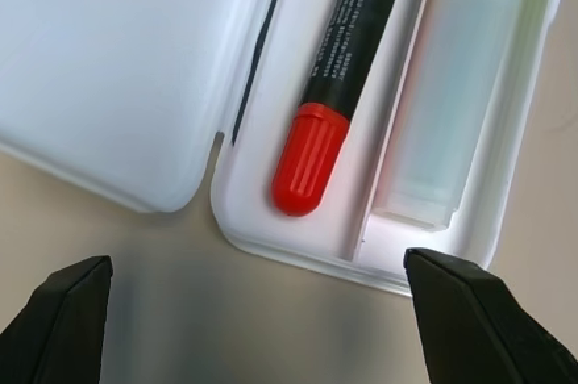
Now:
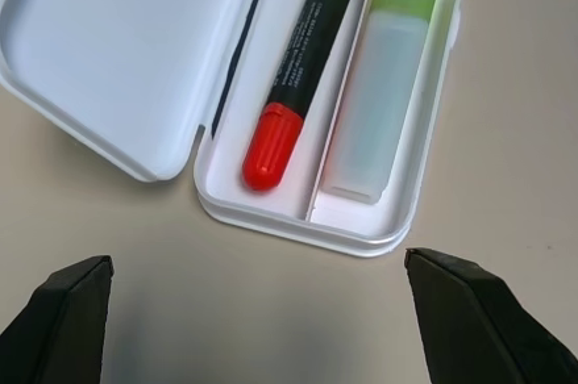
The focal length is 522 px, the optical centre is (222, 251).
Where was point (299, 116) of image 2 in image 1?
[345, 117]
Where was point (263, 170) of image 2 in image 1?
[298, 192]
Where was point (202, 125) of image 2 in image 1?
[220, 132]
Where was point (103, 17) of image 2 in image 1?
[80, 3]
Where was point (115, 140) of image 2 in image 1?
[104, 167]
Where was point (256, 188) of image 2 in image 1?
[288, 213]
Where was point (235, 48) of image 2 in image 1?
[260, 24]
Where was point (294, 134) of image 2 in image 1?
[338, 142]
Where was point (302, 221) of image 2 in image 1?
[346, 262]
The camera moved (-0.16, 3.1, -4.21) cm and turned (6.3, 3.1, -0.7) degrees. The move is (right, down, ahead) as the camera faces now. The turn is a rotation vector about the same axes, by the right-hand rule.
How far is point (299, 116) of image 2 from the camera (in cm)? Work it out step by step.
Match in image 1: (345, 117)
Lens distortion: small
Corrected for the turn = (345, 117) rotated by (-6.3, -3.1, 0.7) degrees = (314, 179)
Disparity in y = 179 - 116 = 63 px
Pixels from centre = 179 - 251 = -72 px
Depth = (focal length × move down - pixels from centre × move ahead) / disparity = (522 × 3.1 - (-72) × (-4.21)) / 63 = (1618.2 - 303.12) / 63 = 1315.08 / 63 = 20.9 cm
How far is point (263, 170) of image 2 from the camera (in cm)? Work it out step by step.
Match in image 1: (298, 192)
Lens distortion: small
Corrected for the turn = (298, 192) rotated by (-6.3, -3.1, 0.7) degrees = (269, 251)
Disparity in y = 251 - 170 = 81 px
Pixels from centre = 251 - 251 = 0 px
Depth = (focal length × move down - pixels from centre × move ahead) / disparity = (522 × 3.1 - 0 × (-4.21)) / 81 = (1618.2 - 0) / 81 = 1618.2 / 81 = 20.0 cm
